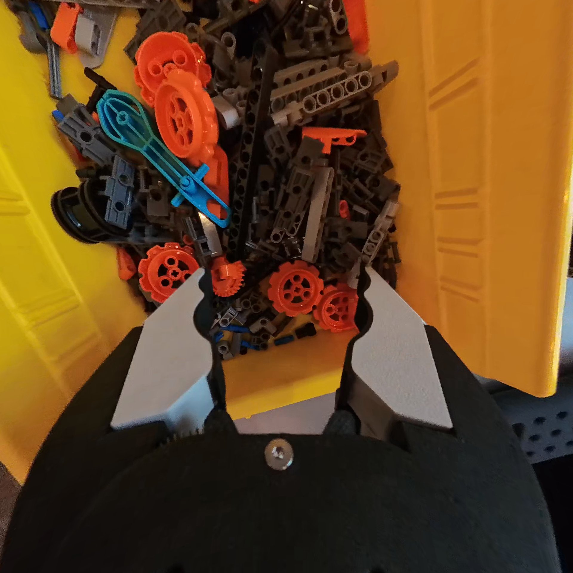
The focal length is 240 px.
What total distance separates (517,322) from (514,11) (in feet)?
0.37

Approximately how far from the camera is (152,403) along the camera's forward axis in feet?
0.21

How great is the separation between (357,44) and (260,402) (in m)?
0.22

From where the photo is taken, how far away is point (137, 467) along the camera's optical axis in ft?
0.16

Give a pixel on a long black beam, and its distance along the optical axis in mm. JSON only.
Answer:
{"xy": [250, 155], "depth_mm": 118}

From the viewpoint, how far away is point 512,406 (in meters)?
0.22

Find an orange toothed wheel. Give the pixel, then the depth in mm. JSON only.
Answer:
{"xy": [294, 289], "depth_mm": 171}

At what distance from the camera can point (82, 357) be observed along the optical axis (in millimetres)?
119

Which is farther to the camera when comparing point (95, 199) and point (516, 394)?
point (516, 394)

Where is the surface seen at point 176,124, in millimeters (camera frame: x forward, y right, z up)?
(121, -55, 81)

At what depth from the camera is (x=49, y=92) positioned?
134 mm

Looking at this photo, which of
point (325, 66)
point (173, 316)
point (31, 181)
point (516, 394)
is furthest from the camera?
point (516, 394)

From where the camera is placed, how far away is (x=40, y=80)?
13.1 cm

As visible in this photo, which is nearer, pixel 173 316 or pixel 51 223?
pixel 173 316

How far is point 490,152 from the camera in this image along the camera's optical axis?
0.315 feet

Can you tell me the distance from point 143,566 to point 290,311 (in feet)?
0.44

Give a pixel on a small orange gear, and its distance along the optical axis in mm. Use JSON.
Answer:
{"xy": [228, 278], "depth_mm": 153}

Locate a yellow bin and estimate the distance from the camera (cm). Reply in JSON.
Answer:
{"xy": [458, 155], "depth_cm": 10.8}

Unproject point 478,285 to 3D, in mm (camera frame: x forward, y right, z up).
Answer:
(118, 94, 0)

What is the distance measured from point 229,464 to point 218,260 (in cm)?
12.7

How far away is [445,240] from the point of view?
0.13 metres
